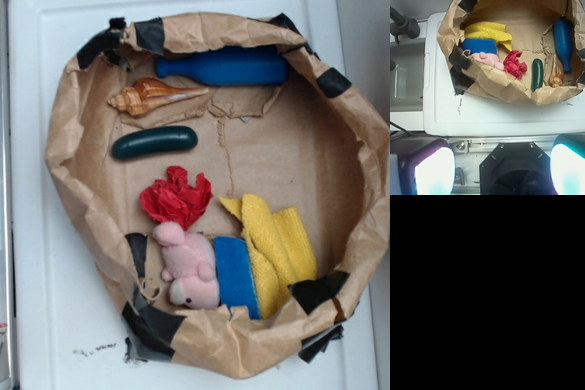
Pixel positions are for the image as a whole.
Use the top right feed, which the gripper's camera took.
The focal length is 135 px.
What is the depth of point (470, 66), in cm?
19.3
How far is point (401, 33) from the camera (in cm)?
31.2
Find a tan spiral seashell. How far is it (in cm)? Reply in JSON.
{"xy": [555, 75], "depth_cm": 26.9}
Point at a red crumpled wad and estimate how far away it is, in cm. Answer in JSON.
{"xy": [515, 64], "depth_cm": 25.9}
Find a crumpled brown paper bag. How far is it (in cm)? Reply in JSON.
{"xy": [497, 81], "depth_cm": 18.8}
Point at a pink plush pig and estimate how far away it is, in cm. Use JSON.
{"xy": [485, 58], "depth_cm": 26.0}
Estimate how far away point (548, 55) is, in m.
0.298
